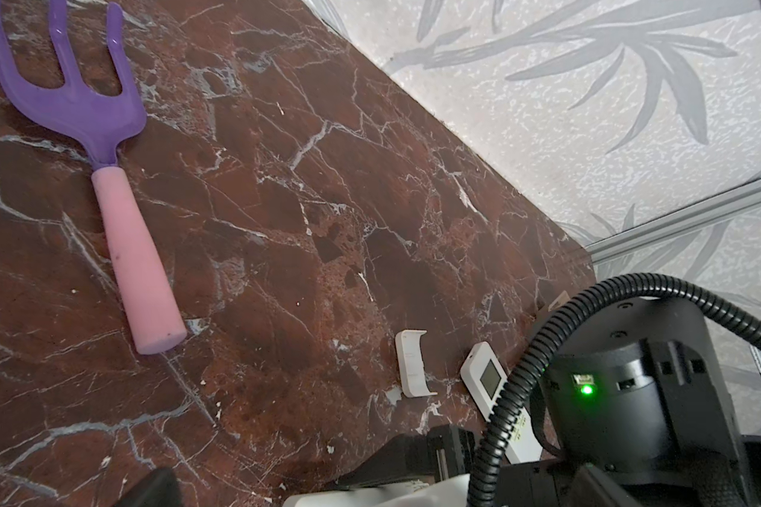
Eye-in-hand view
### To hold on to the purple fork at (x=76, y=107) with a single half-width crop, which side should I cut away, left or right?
right

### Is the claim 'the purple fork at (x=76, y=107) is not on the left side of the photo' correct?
no

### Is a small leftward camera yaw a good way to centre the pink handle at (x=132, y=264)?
yes

